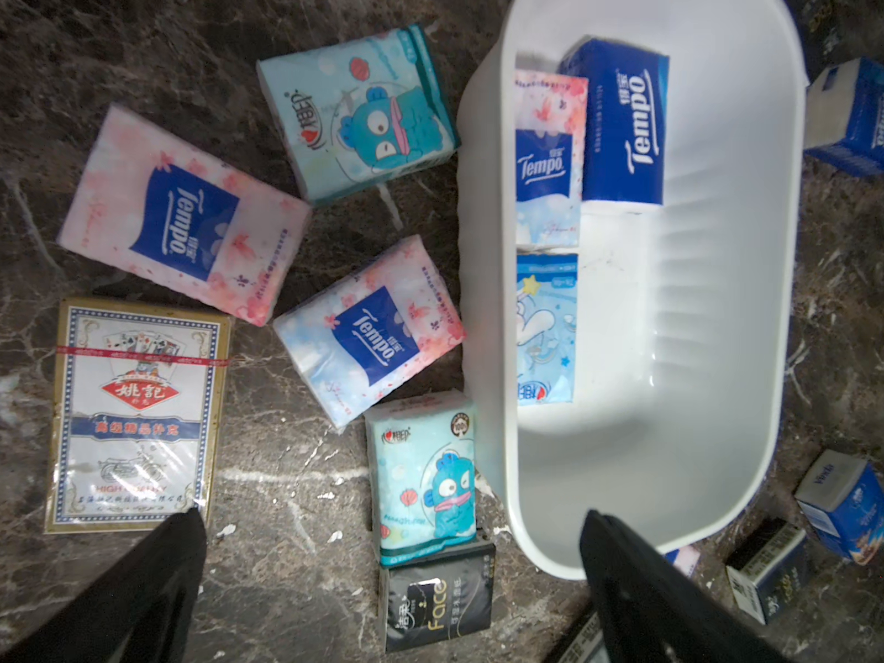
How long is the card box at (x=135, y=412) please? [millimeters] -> 87 millimeters.
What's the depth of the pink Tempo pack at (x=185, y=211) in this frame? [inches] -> 5.4 inches.
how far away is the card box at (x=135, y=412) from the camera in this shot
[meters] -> 0.149 meters.
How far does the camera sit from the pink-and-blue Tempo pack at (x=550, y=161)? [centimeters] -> 17.2 centimeters.
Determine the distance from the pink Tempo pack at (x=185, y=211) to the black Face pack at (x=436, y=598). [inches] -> 8.2 inches.
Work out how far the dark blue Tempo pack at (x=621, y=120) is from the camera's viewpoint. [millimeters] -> 182 millimeters.
